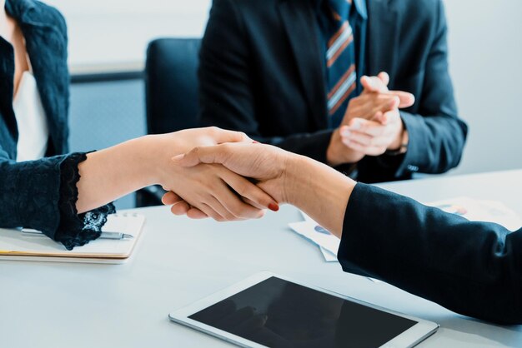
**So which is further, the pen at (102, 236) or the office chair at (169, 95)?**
The office chair is more distant.

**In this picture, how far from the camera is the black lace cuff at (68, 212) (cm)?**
Looks like 136.6 centimeters.

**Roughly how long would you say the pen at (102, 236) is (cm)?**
I make the pen at (102, 236) about 14.3 centimeters.

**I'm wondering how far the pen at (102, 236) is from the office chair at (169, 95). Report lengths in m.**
0.642 meters

